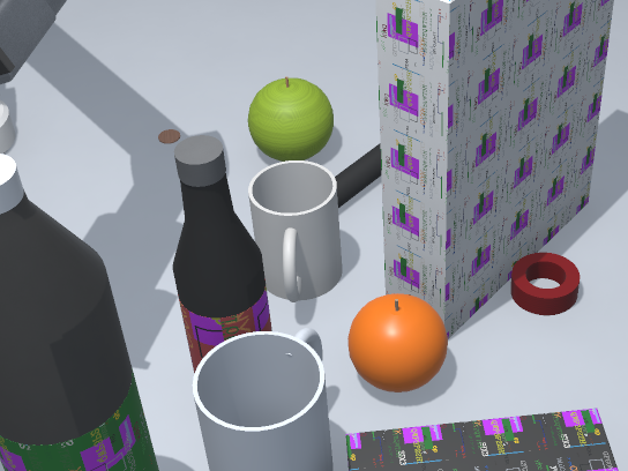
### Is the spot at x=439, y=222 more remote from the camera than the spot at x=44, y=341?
Yes.

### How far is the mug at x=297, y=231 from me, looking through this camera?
Roughly 0.856 m.

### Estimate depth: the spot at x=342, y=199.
Roughly 0.975 m.

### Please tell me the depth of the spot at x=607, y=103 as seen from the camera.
Roughly 1.085 m.

